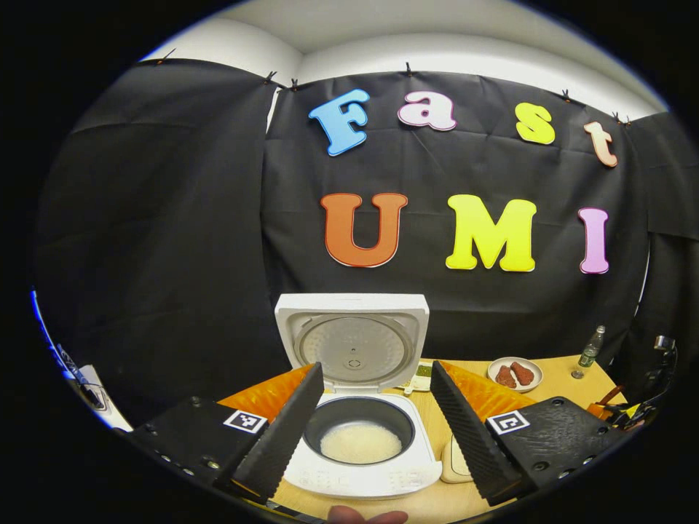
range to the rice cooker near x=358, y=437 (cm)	32.9
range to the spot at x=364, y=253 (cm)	82.9
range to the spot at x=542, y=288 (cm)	61.5
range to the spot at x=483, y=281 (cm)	71.0
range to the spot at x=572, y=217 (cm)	54.0
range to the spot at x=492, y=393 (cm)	8.3
